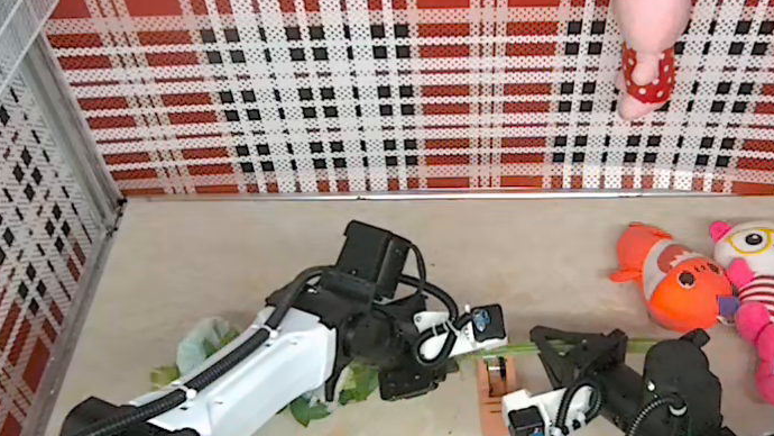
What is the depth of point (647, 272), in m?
1.060
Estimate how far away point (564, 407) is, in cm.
78.9
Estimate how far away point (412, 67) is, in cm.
112.0
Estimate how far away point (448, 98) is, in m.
1.165
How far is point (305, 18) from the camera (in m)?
1.050
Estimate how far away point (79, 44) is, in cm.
106.6
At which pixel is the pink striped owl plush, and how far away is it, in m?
(767, 264), 1.063 m
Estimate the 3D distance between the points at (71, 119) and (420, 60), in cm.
48.7
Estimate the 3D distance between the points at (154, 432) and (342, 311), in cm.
20.2
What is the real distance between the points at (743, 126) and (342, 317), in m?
0.779
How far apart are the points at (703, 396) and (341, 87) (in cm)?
68.4
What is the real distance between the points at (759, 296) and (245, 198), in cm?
77.3
